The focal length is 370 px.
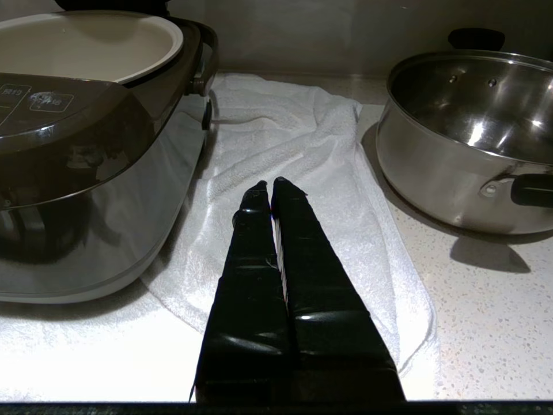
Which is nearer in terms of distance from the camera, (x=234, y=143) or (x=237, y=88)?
(x=234, y=143)

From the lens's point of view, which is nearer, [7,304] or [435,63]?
[7,304]

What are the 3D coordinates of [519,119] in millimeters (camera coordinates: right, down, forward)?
(301, -110, 485)

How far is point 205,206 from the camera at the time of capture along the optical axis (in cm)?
41.3

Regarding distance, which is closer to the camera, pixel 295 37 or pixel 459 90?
pixel 459 90

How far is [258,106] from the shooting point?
1.803 feet

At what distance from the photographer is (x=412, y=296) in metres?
0.360

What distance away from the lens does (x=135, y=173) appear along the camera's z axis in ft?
0.810

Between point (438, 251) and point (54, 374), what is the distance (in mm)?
379

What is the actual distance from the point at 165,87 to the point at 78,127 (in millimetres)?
113

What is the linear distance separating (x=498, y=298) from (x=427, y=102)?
0.258 metres

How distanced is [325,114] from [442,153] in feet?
0.664

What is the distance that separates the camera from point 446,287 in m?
0.374

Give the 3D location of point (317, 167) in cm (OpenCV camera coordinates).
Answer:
(4.9, -5.1, 47.4)

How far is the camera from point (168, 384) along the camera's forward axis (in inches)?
11.33

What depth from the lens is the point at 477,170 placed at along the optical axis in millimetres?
352

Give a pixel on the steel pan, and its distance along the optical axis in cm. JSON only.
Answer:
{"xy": [497, 132], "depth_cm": 49.0}

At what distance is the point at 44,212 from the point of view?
0.213 meters
